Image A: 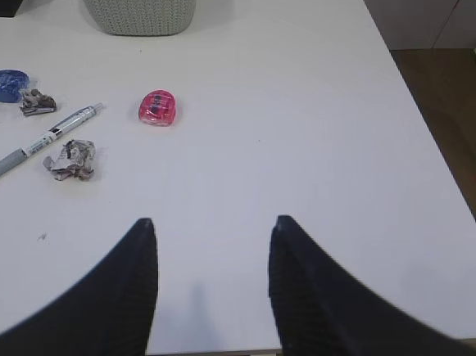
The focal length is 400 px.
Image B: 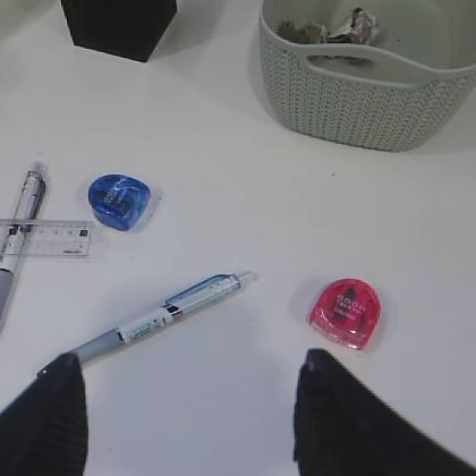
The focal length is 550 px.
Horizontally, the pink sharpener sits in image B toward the right.
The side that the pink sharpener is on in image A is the left.
